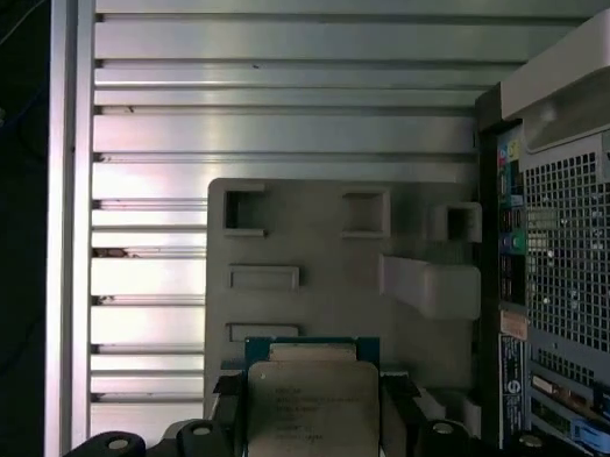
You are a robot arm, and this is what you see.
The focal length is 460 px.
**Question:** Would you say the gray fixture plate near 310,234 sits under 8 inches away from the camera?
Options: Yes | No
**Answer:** No

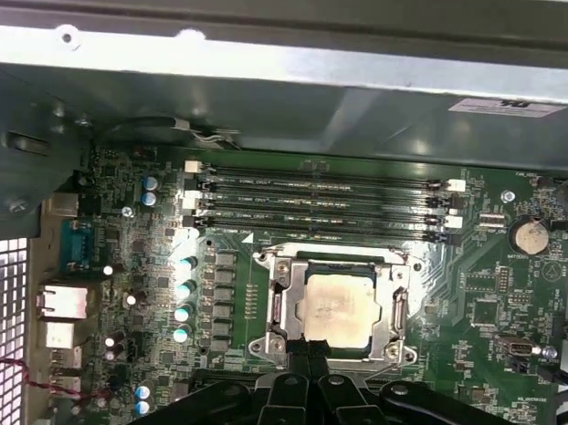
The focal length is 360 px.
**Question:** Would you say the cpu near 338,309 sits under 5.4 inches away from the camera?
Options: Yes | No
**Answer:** No

